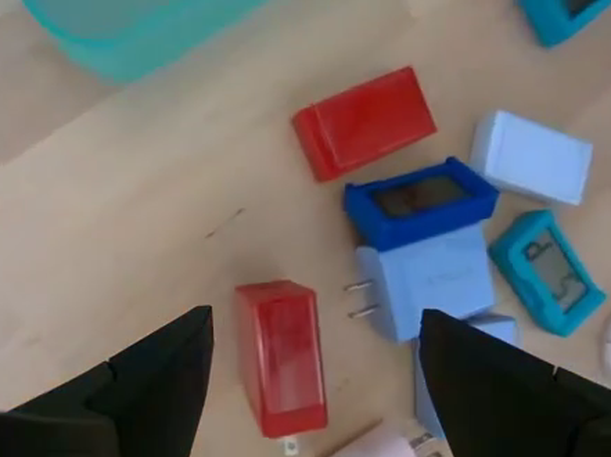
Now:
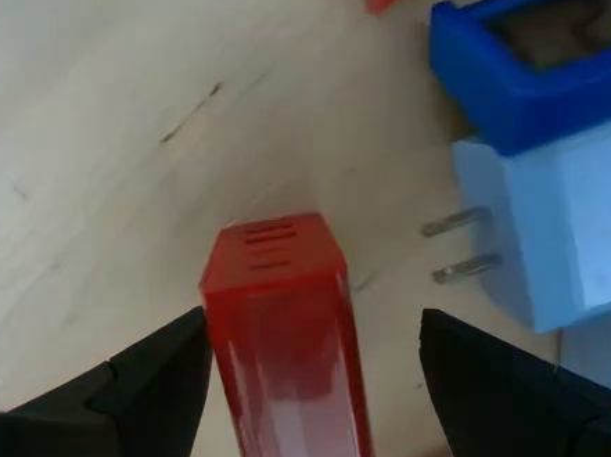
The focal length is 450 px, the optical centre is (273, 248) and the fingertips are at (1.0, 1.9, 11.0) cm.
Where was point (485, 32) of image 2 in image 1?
[367, 198]
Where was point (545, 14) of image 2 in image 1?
[394, 195]
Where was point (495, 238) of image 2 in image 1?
[377, 295]
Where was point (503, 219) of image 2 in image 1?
[381, 284]
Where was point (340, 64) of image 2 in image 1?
[300, 206]
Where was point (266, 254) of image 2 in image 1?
[271, 290]
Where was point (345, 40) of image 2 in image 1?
[303, 196]
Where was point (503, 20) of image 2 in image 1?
[375, 193]
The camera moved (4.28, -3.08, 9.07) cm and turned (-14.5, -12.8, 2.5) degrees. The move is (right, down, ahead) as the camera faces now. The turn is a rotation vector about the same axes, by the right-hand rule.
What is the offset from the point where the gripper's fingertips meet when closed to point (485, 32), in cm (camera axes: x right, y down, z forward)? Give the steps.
Match in image 1: (367, 198)
Lens distortion: small, but the parallax is too slight for a reliable depth
Depth by eye ≈ 9.2 cm
Right of the camera = (x − centre x) × depth / focal length = (485 − 273) × 9.2 / 450 = 4.3 cm
Down from the camera = (y − centre y) × depth / focal length = (32 − 248) × 9.2 / 450 = -4.4 cm
From the fingertips = (right, down, depth) − fingertips = (4.3, -4.4, 9.2) − (1.0, 1.9, 11.0) = (3.3, -6.3, -1.8) cm
Between the fingers? no
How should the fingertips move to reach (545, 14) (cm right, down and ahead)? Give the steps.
Match in image 1: (394, 195)
Lens distortion: small
With the camera's turn undone = (394, 195) rotated by (14.5, 12.8, -2.5) degrees = (519, 53)
Parallax in y = 53 − 14 = 39 px
Pixels from centre = 53 − 248 = -195 px
Depth = (focal length × move down − pixels from centre × move ahead) / parallax = (450 × (-3.08) − (-195) × 9.07) / 39 = (-1386 − (-1768.65)) / 39 = 382.65 / 39 = 9.8 cm
Right of the camera = (x − centre x) × depth / focal length = (545 − 273) × 9.8 / 450 = 5.9 cm
Down from the camera = (y − centre y) × depth / focal length = (14 − 248) × 9.8 / 450 = -5.1 cm
From the fingertips = (right, down, depth) − fingertips = (5.9, -5.1, 9.8) − (1.0, 1.9, 11.0) = (4.9, -7.0, -1.2) cm
Between the fingers? no
